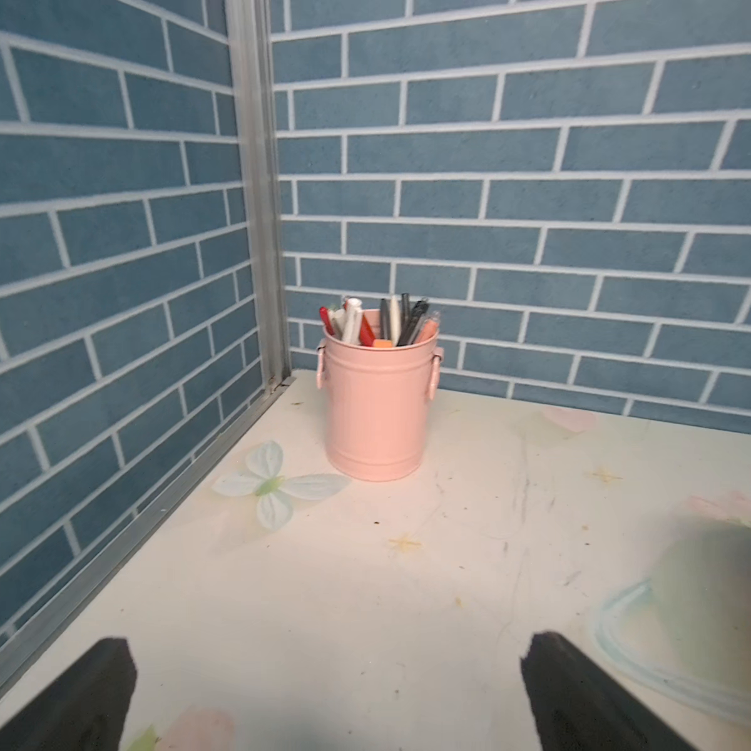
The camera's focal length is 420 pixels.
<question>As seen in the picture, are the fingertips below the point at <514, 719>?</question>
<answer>No.</answer>
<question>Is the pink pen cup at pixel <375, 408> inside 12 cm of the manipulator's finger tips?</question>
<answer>No.</answer>
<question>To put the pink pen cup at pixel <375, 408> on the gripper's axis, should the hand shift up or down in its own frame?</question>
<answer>Down.</answer>
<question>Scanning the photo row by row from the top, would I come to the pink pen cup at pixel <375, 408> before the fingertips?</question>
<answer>Yes.</answer>
